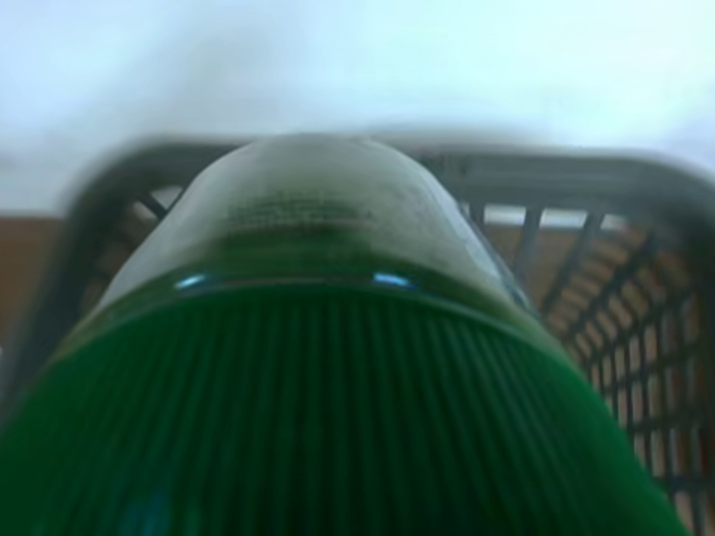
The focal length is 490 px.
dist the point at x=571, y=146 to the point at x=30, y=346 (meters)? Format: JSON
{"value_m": 0.494}

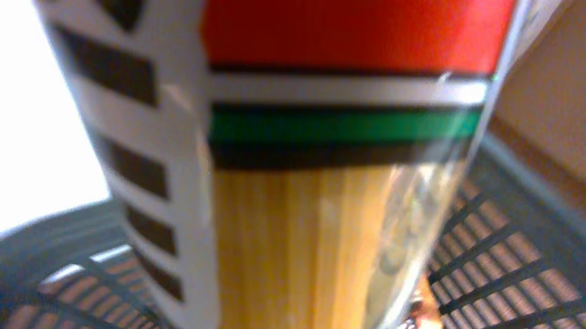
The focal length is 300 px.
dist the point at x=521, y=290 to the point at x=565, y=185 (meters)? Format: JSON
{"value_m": 0.500}

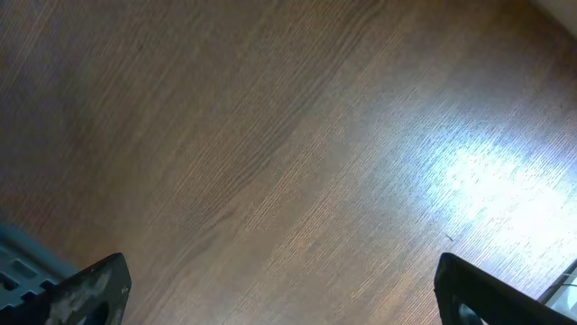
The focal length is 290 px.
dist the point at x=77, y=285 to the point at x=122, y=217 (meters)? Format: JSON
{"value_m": 0.302}

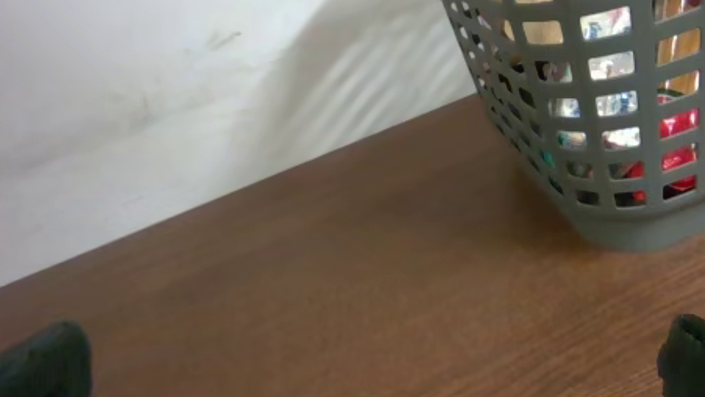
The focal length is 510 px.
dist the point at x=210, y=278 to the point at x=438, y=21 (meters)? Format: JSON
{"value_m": 0.382}

